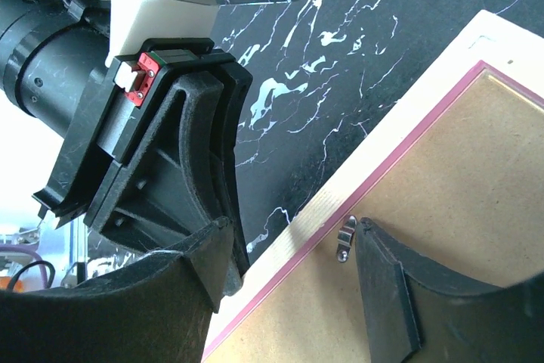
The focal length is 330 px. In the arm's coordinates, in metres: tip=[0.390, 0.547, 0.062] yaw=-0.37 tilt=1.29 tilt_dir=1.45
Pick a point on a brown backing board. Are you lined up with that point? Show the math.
Brown backing board: pixel (502, 197)
Going straight down, the gripper lands at: (326, 231)
Gap right in the picture ≈ 0.082 m
Gap up in the picture ≈ 0.003 m
Picture right, in the arm's axes = (cos(yaw), sin(yaw)) = (cos(-0.37), sin(-0.37)) = (0.932, -0.362)
Picture up, in the arm's axes = (-sin(yaw), cos(yaw)) = (0.362, 0.932)
Move = gap right * picture right + gap up * picture up = 0.082 * (0.932, -0.362) + 0.003 * (0.362, 0.932) = (0.078, -0.027) m
Target = tip + move = (0.390, 0.547) + (0.078, -0.027) = (0.468, 0.520) m
Length of the move = sqrt(0.078^2 + (-0.027)^2) = 0.083 m
Lined up (within 0.02 m)? 0.083 >= 0.02, so no
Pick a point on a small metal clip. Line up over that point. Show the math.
Small metal clip: pixel (347, 231)
Going straight down, the gripper lands at: (326, 231)
Gap right in the picture ≈ 0.012 m
Gap up in the picture ≈ -0.002 m
Picture right, in the arm's axes = (cos(yaw), sin(yaw)) = (cos(-0.37), sin(-0.37)) = (0.932, -0.362)
Picture up, in the arm's axes = (-sin(yaw), cos(yaw)) = (0.362, 0.932)
Move = gap right * picture right + gap up * picture up = 0.012 * (0.932, -0.362) + (-0.002) * (0.362, 0.932) = (0.010, -0.006) m
Target = tip + move = (0.390, 0.547) + (0.010, -0.006) = (0.400, 0.541) m
Length of the move = sqrt(0.010^2 + (-0.006)^2) = 0.012 m
Already lined up (within 0.02 m)? 0.012 < 0.02, so yes
